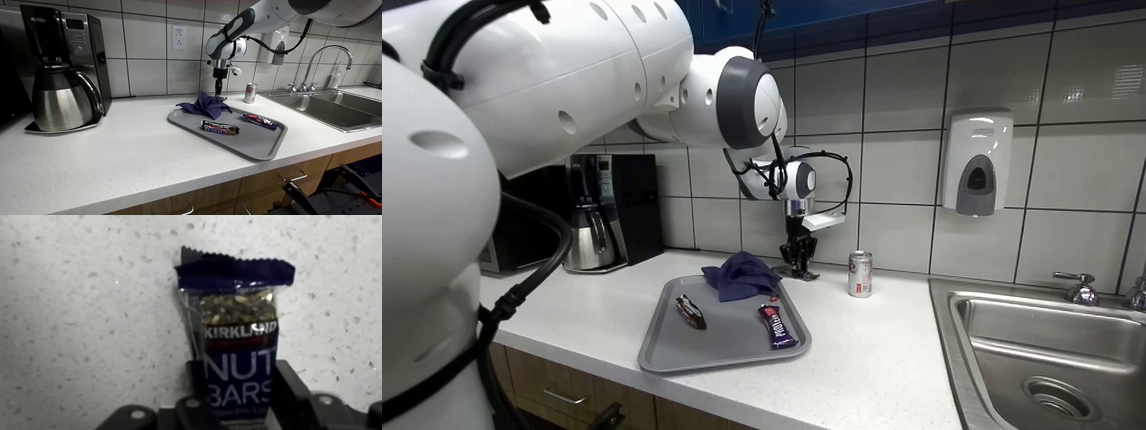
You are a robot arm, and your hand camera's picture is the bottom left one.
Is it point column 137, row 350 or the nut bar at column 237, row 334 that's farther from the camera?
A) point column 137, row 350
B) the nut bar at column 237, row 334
A)
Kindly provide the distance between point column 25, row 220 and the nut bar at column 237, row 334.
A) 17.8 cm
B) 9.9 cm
B)
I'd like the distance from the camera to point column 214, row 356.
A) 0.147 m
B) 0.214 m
A)
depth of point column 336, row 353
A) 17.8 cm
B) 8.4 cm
A)
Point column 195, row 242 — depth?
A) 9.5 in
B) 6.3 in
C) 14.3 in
B)
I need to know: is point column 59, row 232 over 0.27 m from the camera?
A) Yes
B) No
B)
